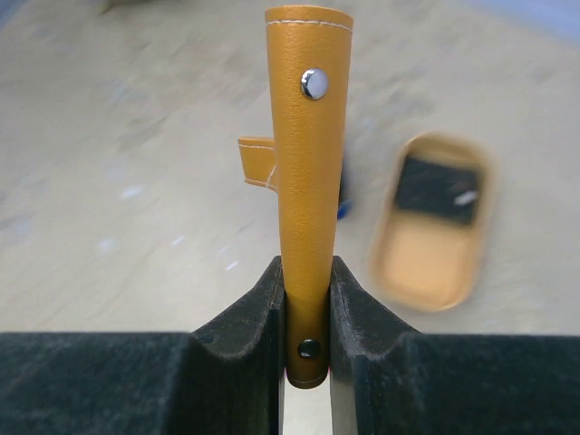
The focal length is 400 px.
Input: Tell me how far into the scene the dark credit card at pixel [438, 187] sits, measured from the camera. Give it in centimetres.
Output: 41.9
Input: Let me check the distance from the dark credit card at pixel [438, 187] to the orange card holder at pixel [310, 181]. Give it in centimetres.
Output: 35.8
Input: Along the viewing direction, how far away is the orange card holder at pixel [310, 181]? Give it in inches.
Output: 3.9
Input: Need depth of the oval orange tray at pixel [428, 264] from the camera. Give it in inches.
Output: 16.4
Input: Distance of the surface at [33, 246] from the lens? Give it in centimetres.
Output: 46.7
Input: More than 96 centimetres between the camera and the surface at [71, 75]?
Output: no
